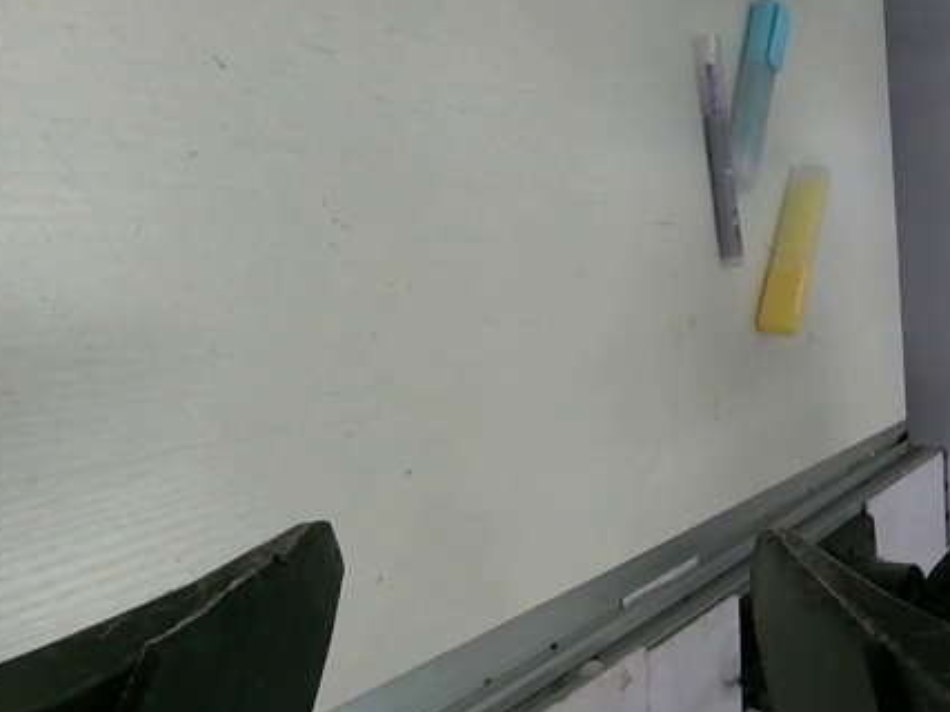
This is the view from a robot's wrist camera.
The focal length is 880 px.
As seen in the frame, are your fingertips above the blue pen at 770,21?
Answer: No
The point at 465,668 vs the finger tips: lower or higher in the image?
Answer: Lower
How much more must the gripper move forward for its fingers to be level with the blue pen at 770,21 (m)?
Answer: Approx. 0.416 metres
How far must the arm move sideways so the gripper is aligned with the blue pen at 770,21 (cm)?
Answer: Right 11.4 centimetres
